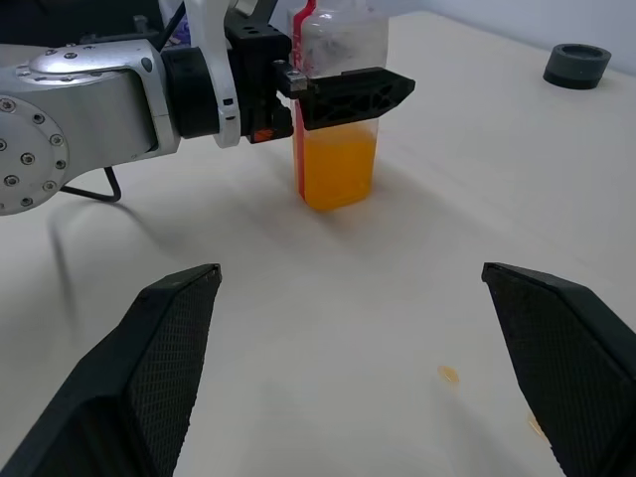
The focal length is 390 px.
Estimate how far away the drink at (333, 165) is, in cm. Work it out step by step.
Actual size ≈ 5.9 cm
Edges: (294, 165), (373, 165)
Apparent size = 373 - 294 = 79 px
Distance = focal length × actual size / apparent size = 390 × 5.9 / 79 = 29.1 cm
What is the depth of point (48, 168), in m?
0.189
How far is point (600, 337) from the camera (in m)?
0.064
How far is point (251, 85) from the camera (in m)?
0.223
